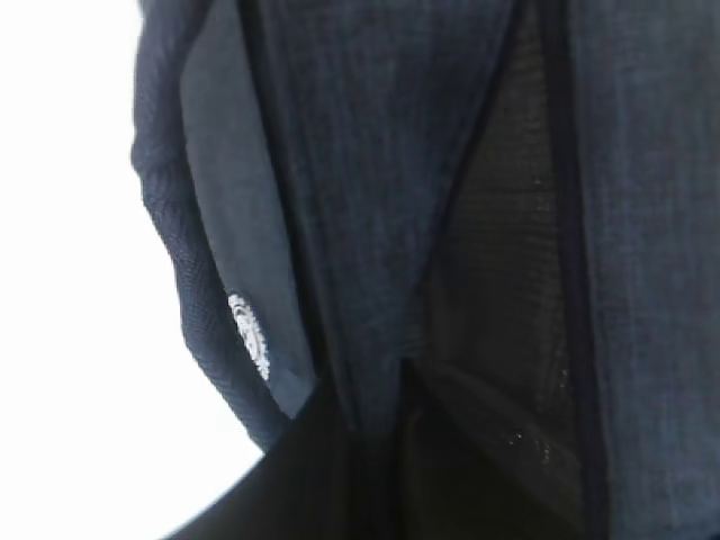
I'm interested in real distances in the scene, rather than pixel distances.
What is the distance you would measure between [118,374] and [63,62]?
0.149 m

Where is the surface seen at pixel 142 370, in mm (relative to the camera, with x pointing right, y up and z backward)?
(-108, -59, -275)

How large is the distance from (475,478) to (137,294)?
23.1cm

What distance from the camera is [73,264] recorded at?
0.881 feet

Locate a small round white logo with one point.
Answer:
[250, 335]

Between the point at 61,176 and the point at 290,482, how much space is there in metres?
0.240

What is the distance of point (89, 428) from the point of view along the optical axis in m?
0.281

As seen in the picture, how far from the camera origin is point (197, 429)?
0.912ft

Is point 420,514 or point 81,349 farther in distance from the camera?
point 81,349

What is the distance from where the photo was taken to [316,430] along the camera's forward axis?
0.086 meters

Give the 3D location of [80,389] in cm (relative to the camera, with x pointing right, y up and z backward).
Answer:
(-13.9, -6.9, -27.8)

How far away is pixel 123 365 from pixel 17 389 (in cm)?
5.6

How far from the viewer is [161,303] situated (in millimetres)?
270

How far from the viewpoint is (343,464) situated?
0.078 metres

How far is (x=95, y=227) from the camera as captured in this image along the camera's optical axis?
0.265m

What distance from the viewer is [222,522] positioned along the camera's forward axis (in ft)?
0.211

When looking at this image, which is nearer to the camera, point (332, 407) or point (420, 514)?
point (420, 514)

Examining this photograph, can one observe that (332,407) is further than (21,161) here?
No
